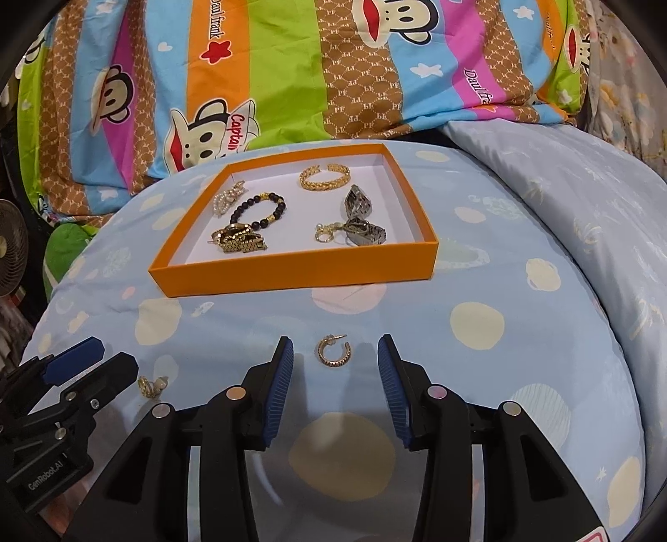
The silver watch seen at (361,221) — depth (millimetres)? Format: JSON
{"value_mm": 202}
For this image, determine the depth of the surface at (378,437). Answer in millimetres. Format: JSON
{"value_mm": 104}
Roughly how much farther back than the gold watch seen at (240,242) is the bright striped cartoon quilt seen at (313,71) (millimetres)? Format: JSON
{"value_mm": 167}
distance from camera to the surface at (296,494) (millimetres)? Format: JSON
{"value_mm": 88}
Can you tell if the orange box seen at (292,271) is closer to the camera than the surface at (526,160)? Format: JSON
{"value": true}
